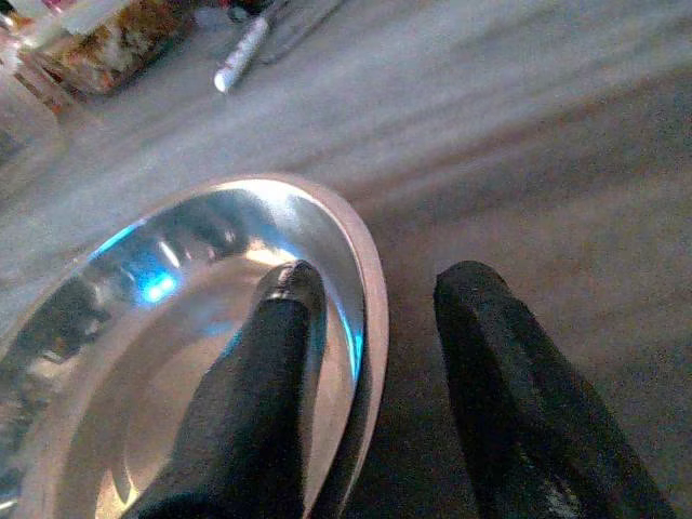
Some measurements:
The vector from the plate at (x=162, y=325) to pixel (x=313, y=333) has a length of 11.6 cm.
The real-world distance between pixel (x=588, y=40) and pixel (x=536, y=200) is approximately 7.5 cm.
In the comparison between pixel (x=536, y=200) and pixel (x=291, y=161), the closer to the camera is pixel (x=536, y=200).
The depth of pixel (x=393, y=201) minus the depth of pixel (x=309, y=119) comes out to -6.3 cm.
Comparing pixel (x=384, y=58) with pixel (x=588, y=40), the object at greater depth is pixel (x=384, y=58).
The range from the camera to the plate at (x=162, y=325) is 17.3 cm.
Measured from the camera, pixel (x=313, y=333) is 7.9 cm away.
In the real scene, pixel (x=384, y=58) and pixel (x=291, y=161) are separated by 7.3 cm, point to point.
